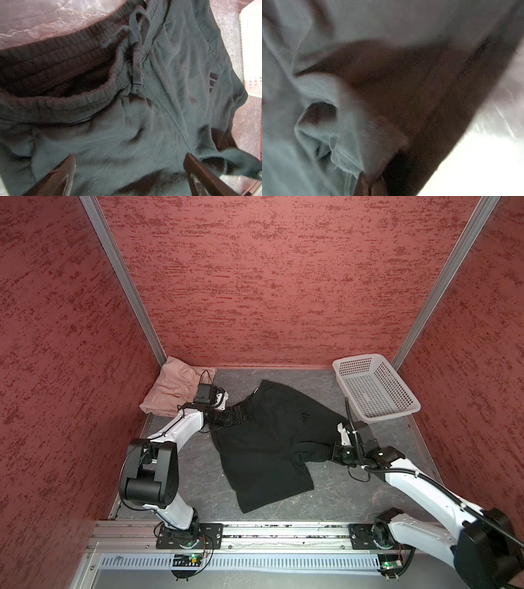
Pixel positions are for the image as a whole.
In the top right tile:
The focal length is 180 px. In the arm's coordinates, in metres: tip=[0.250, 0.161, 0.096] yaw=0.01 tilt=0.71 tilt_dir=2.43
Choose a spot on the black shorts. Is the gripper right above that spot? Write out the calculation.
Black shorts: pixel (306, 6)
Going straight down, the gripper lands at: (415, 136)
Offset right in the image ≈ -0.099 m
Offset up in the image ≈ 0.117 m
Image right, in the arm's axes = (cos(yaw), sin(yaw)) = (cos(0.01), sin(0.01)) = (1.000, 0.010)
Image up, in the arm's axes = (-sin(yaw), cos(yaw)) = (-0.010, 1.000)
Move = offset right * image right + offset up * image up = -0.099 * (1.000, 0.010) + 0.117 * (-0.010, 1.000) = (-0.100, 0.116) m
Target = tip + move = (0.250, 0.161) + (-0.100, 0.116) = (0.150, 0.277) m
Distance to move = sqrt((-0.100)^2 + 0.116^2) = 0.153 m
Lined up (within 0.02 m)? 0.153 >= 0.02, so no
